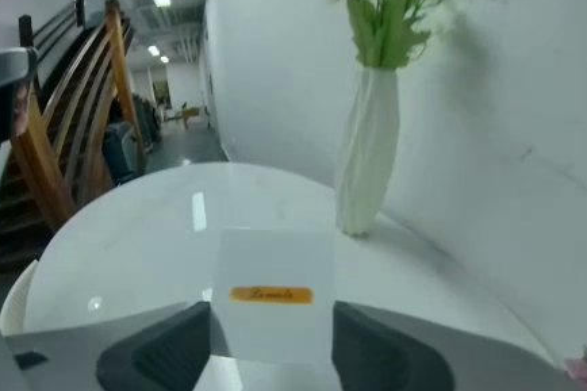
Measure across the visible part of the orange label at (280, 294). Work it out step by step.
True size ≈ 4.2 cm
Endpoints: (230, 293), (313, 296)
Size in pixels = √((313 − 230)² + (296 − 293)²) = 83 px
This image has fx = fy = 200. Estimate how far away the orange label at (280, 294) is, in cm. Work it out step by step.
Distance = focal length × true size / size in pixels = 200 × 4.2 / 83 = 10.1 cm
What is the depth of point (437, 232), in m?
0.239
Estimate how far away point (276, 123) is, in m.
0.744
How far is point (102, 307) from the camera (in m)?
0.185
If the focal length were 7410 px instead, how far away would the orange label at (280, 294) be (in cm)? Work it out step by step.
Distance = focal length × true size / size in pixels = 7410 × 4.2 / 83 = 375.0 cm
